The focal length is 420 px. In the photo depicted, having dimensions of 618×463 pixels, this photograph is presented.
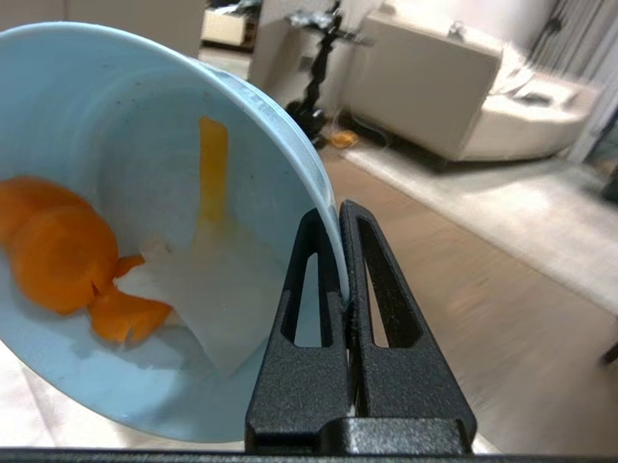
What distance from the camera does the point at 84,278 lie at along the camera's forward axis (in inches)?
5.72

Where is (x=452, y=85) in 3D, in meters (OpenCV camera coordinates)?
(0.686, -0.700, 1.998)

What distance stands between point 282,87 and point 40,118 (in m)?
1.985

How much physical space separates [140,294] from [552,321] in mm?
1453

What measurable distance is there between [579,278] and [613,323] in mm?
237

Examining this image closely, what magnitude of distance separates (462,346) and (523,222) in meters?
1.094

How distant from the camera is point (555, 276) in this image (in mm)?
1567

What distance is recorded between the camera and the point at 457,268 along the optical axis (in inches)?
56.29

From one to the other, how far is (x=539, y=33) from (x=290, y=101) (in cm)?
274.8

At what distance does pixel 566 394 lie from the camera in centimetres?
106.2

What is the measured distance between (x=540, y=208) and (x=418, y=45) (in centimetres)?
105.6

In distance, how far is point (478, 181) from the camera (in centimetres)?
232.0

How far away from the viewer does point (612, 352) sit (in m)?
1.166

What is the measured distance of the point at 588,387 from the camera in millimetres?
1112

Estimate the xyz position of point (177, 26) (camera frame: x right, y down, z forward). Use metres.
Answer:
(-0.356, -0.555, 1.119)

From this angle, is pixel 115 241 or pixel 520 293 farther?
pixel 520 293

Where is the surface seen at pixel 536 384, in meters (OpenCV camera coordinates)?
(0.584, 0.393, 1.064)

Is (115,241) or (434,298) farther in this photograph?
(434,298)

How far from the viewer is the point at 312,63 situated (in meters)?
2.034

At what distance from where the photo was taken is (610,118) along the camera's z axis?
3354 millimetres

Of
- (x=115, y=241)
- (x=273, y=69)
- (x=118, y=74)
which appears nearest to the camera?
(x=118, y=74)

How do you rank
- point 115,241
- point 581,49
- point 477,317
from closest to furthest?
point 115,241 < point 477,317 < point 581,49

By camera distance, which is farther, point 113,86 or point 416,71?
point 416,71
